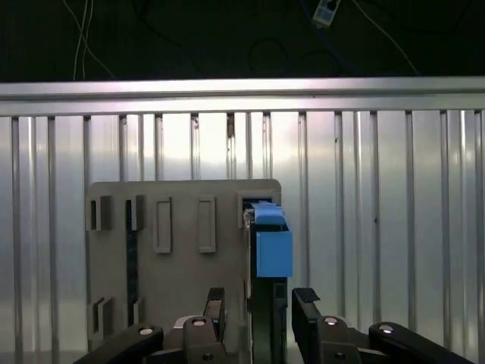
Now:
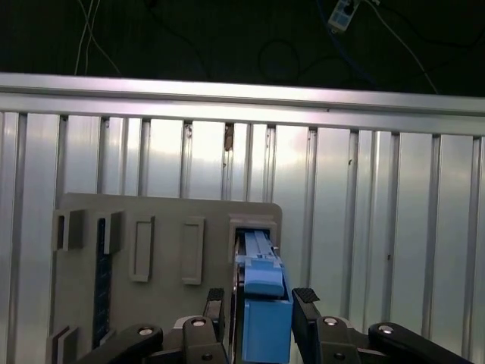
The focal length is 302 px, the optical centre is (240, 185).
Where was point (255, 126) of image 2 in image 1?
[252, 114]
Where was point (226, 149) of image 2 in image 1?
[228, 136]
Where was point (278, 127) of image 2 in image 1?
[272, 113]
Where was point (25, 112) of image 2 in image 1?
[53, 116]
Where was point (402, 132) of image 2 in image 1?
[378, 111]
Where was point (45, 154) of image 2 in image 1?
[73, 151]
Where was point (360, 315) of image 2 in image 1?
[354, 271]
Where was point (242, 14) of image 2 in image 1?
[230, 15]
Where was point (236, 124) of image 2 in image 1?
[235, 114]
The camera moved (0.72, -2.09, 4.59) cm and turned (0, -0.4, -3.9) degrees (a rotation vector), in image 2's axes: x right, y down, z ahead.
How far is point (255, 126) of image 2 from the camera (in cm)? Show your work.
Same point in image 1: (252, 114)
Lens distortion: small
Without the rotation = (252, 114) rotated by (0, 0.4, 3.9) degrees = (259, 115)
Disparity in y = 115 - 126 = -11 px
Pixels from centre = 115 - 185 = -70 px
Depth = (focal length * move down - pixels from centre * move ahead) / disparity = (302 * (-2.09) - (-70) * 4.59) / (-11) = (-631.18 - (-321.3)) / (-11) = -309.88 / (-11) = 28.2 cm
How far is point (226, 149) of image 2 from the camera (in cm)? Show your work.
Same point in image 1: (228, 136)
Lens distortion: small
Without the rotation = (228, 136) rotated by (0, 0.4, 3.9) degrees = (233, 135)
Disparity in y = 135 - 149 = -14 px
Pixels from centre = 135 - 185 = -50 px
Depth = (focal length * move down - pixels from centre * move ahead) / disparity = (302 * (-2.09) - (-50) * 4.59) / (-14) = (-631.18 - (-229.5)) / (-14) = -401.68 / (-14) = 28.7 cm
